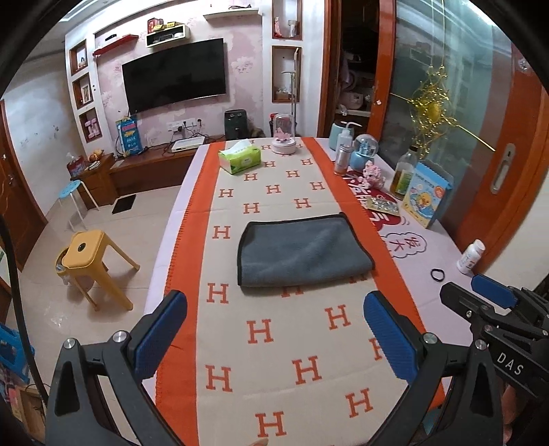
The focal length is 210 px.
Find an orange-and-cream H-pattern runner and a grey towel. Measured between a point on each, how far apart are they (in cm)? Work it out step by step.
Orange-and-cream H-pattern runner: at (275, 343), depth ≈ 33.8 cm
Grey towel: at (302, 254), depth ≈ 45.7 cm
Offset in the image plane ≈ 16.1 cm
Depth offset = 45.7 - 33.8 = 11.9 cm
Straight-line distance = √(offset in the image plane² + depth offset²) = √(16.1² + 11.9²) = 20.0 cm
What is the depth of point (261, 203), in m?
0.61
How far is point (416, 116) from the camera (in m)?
0.63
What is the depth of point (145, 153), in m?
1.91
